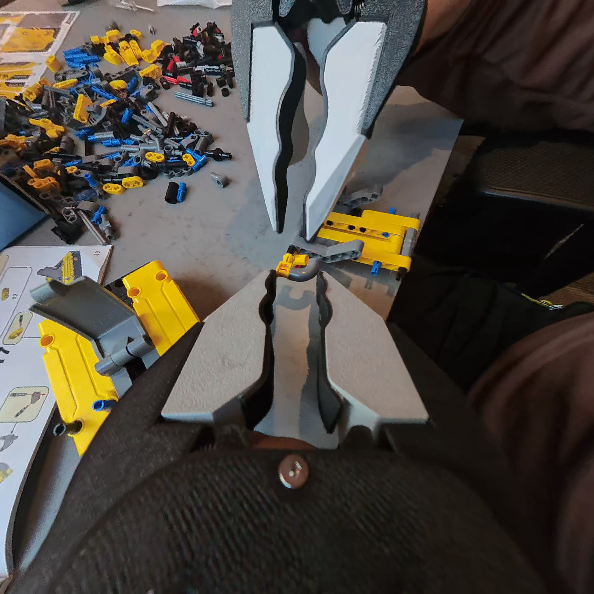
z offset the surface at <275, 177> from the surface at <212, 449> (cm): 8.7
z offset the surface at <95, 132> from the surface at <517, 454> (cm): 7.5
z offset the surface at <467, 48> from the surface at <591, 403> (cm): 3.7
